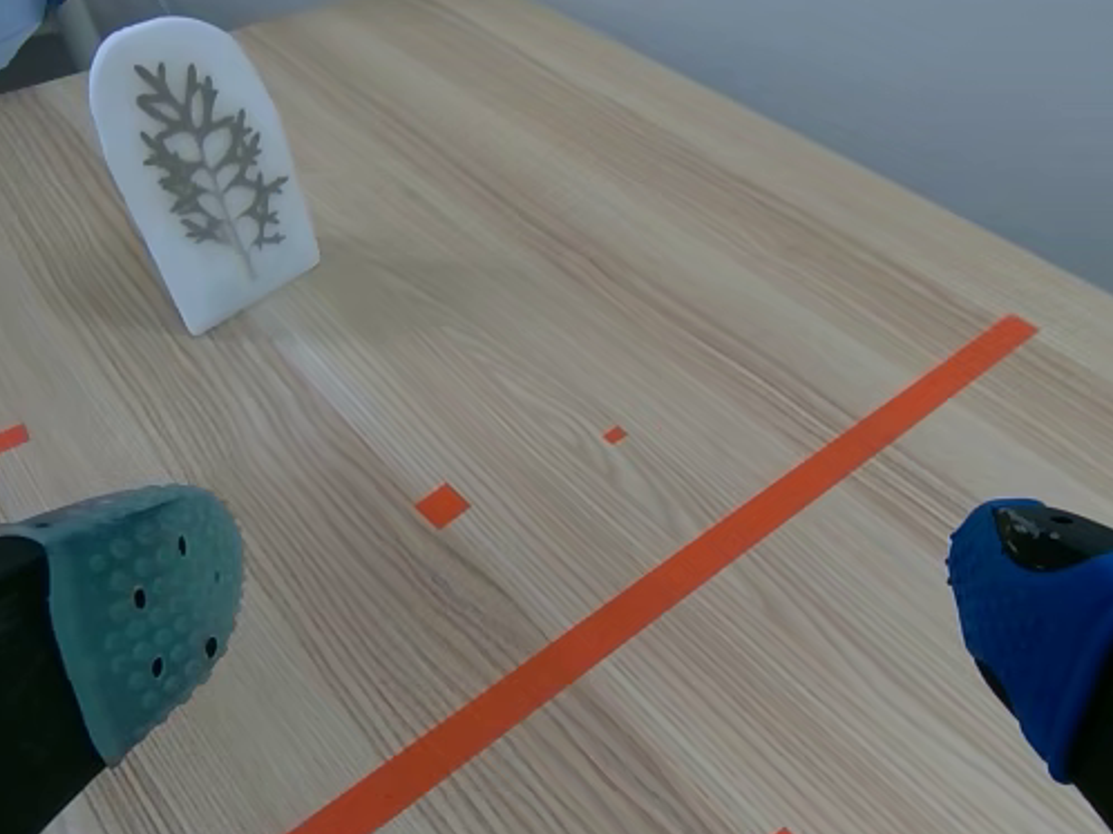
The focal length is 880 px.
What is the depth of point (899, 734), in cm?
33.6
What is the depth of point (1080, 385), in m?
0.463
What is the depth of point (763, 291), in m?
0.511
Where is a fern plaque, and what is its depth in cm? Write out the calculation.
Position in the image: (206, 173)
Edges: (139, 23), (263, 296)
Apparent size = sqrt((263 - 139)^2 + (296 - 23)^2) = 300 px
Real size ≈ 14.3 cm
Distance from the camera = focal length * real size / apparent size = 880 * 14.3 / 300 = 41.9 cm
